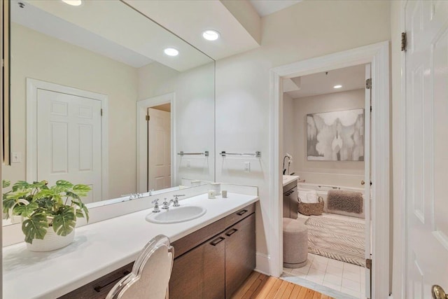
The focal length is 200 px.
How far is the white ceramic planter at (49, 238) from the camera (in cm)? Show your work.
Edge pixels: (26, 243), (71, 243)
Actual size ≈ 21.9 cm
Size in the image = 71 − 26 = 45 px
Distance = focal length × actual size ÷ size in the image = 200 × 21.9 ÷ 45 = 97.3 cm
